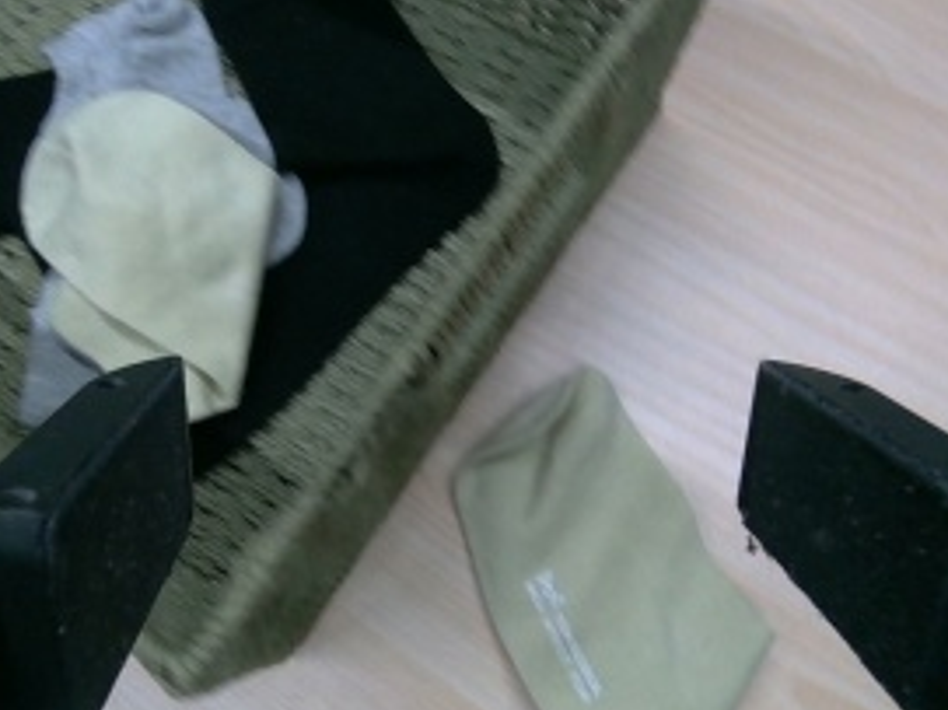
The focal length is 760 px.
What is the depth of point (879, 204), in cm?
29.2
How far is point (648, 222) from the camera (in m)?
0.295
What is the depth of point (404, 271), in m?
0.289
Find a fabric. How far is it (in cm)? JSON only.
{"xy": [631, 631], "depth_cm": 25.4}
